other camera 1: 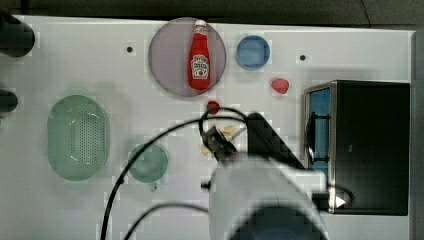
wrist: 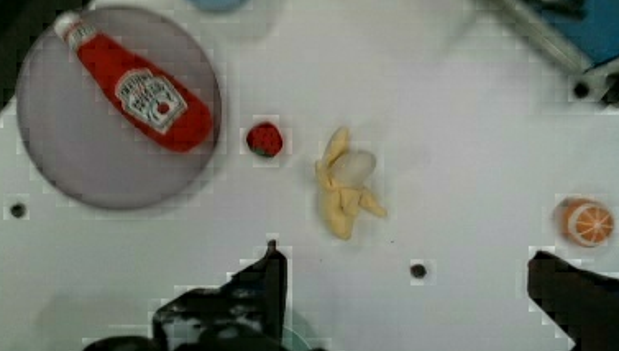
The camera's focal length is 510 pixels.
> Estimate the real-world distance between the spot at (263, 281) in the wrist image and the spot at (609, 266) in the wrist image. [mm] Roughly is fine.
549
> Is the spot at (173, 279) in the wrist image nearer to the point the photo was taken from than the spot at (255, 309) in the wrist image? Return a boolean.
False
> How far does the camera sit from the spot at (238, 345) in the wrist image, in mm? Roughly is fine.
97
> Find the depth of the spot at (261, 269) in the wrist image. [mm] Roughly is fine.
138
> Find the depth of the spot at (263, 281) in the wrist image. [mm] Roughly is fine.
129
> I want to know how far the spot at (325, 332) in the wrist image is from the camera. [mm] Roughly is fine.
541
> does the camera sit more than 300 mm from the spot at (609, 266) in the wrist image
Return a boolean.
True
